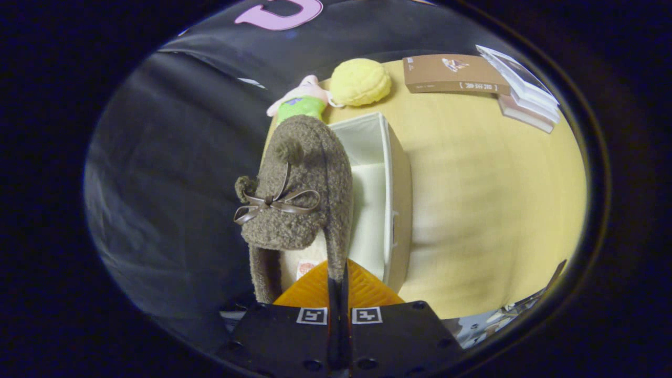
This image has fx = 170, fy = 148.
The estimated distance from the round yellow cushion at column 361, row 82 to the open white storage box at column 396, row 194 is 32.0 centimetres.
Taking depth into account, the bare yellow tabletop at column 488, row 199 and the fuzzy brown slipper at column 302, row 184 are 30.9 centimetres apart.
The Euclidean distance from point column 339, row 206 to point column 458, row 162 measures 27.6 centimetres.
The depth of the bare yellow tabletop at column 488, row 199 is 22.4 centimetres.
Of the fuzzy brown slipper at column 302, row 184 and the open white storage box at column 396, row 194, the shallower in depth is the fuzzy brown slipper.
